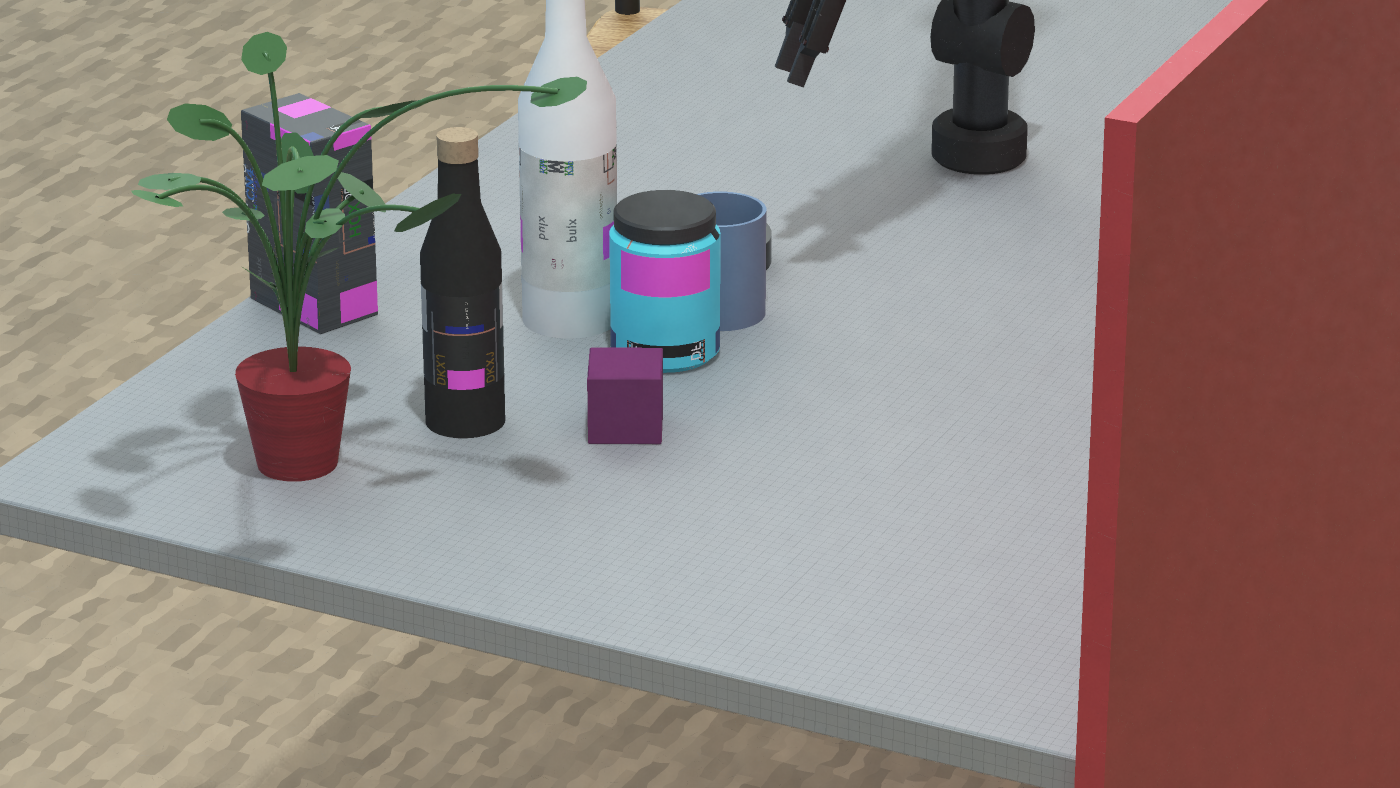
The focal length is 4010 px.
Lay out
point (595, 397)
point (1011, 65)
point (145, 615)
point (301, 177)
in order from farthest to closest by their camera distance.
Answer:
point (145, 615) → point (1011, 65) → point (595, 397) → point (301, 177)

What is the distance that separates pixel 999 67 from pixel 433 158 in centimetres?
200.6

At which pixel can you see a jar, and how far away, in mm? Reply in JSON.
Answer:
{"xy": [666, 277], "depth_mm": 3049}

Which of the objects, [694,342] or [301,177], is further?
[694,342]

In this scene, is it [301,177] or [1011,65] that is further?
[1011,65]

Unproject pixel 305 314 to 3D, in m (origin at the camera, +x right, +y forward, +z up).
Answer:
(-0.311, 3.162, 0.063)

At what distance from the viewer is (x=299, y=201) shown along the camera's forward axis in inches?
122.88

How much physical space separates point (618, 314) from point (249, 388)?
332 millimetres

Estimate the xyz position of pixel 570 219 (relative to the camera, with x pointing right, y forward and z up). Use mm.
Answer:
(-100, 3104, 135)

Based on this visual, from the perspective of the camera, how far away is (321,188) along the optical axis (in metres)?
3.106

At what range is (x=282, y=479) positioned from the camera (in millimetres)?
2921

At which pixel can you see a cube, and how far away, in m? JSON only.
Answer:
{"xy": [625, 395], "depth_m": 2.958}

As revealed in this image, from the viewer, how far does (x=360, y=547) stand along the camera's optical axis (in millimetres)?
2827

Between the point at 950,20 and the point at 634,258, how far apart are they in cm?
50.4

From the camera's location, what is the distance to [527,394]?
10.022 feet

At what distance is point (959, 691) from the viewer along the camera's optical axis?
2640mm

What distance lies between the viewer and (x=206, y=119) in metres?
2.805

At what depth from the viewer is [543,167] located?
3090mm

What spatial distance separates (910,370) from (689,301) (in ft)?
0.594
